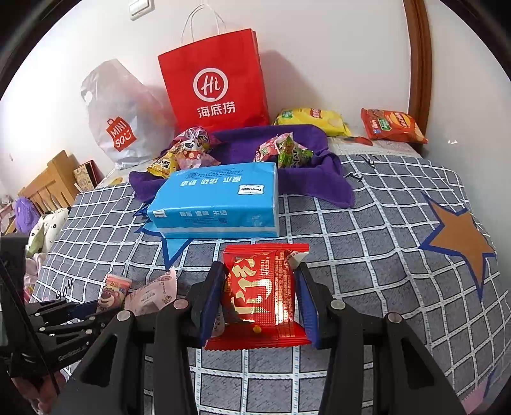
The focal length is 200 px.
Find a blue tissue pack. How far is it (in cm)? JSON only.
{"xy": [217, 195], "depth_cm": 20.7}
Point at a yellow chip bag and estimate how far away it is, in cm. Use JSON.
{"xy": [313, 120], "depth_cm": 41.3}
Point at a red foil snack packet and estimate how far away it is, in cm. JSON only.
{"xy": [259, 287], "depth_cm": 9.5}
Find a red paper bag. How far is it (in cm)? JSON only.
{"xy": [214, 83], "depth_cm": 35.5}
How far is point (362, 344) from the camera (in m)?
0.051
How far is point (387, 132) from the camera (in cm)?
38.7
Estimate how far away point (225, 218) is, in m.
0.207
